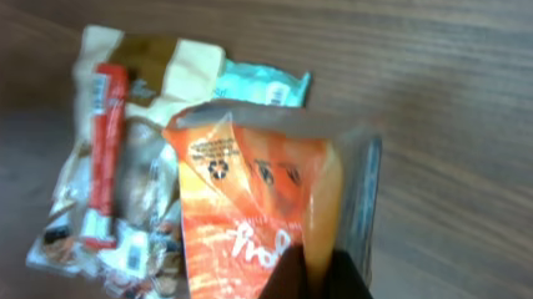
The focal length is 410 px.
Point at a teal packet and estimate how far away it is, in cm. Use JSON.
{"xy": [255, 84], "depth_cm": 31.4}
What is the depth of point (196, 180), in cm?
10.6
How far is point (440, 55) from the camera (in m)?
0.287
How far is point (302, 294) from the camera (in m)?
0.077
